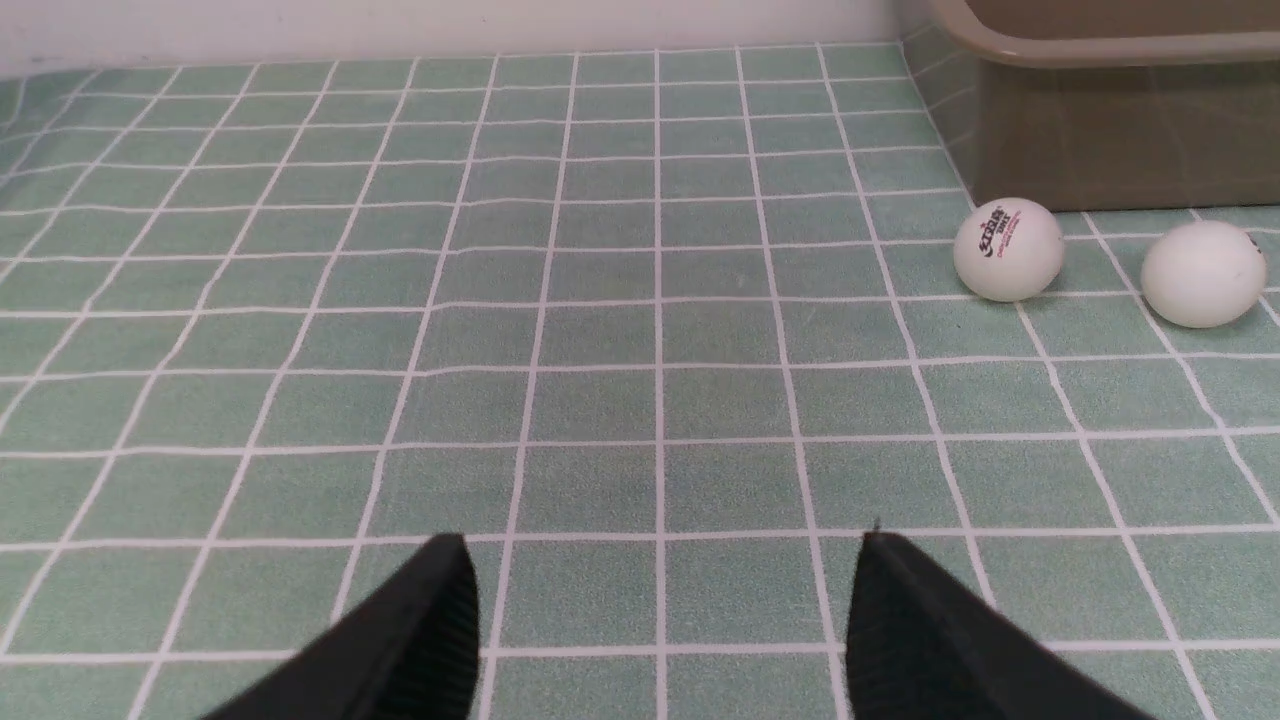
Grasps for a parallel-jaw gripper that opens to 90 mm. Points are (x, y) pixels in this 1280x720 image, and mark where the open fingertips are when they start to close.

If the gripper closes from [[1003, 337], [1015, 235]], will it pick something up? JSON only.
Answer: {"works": false, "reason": "blocked"}

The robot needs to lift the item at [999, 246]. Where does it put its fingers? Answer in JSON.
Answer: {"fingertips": [[915, 270], [1089, 289]]}

